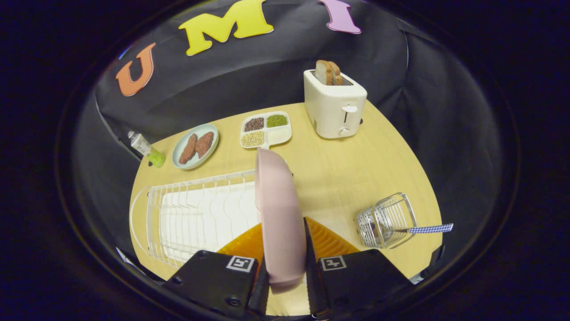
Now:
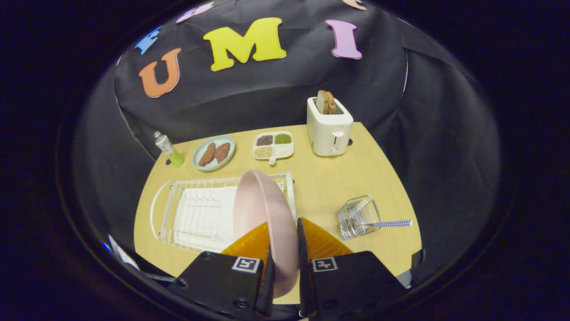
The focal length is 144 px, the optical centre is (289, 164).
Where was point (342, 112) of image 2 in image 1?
[350, 83]
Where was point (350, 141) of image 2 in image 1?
[361, 120]
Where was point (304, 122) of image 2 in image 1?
[302, 99]
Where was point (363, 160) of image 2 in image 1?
[378, 143]
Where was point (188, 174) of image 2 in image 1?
[169, 176]
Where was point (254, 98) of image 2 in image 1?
[238, 77]
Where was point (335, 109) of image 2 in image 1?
[341, 80]
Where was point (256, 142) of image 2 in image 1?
[244, 127]
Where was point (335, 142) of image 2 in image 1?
[346, 120]
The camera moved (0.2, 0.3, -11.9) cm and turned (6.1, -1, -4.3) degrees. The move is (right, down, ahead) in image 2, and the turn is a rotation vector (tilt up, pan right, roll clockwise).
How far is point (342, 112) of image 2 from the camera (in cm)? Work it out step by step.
Same point in image 1: (350, 83)
Lens distortion: too large to triangulate
Depth ~ 42.8 cm
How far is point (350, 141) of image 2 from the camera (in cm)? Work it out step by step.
Same point in image 1: (361, 120)
Lens distortion: too large to triangulate
Depth ~ 55.9 cm
